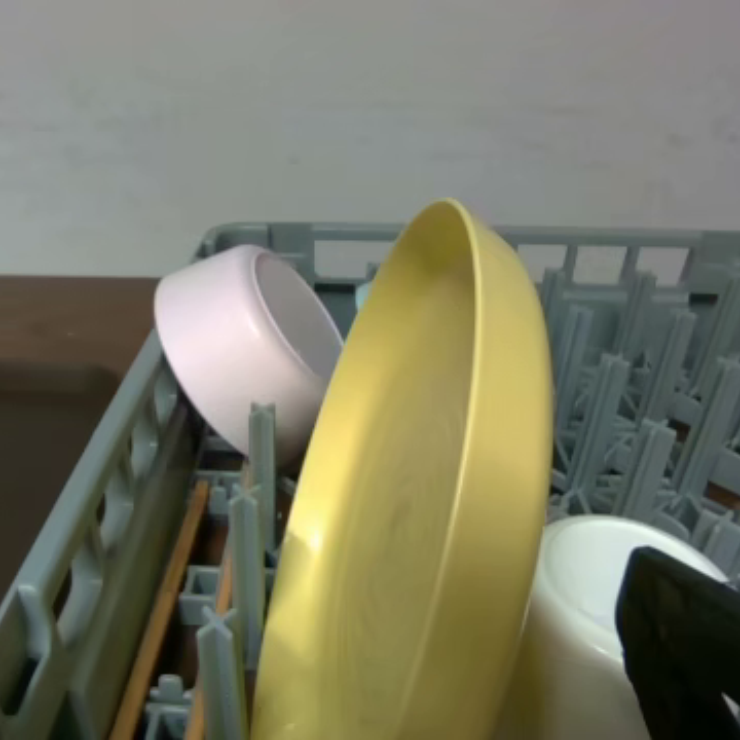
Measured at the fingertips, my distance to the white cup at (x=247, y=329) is 21.5 cm.
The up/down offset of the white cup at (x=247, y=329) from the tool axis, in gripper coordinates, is 4.0 cm down.
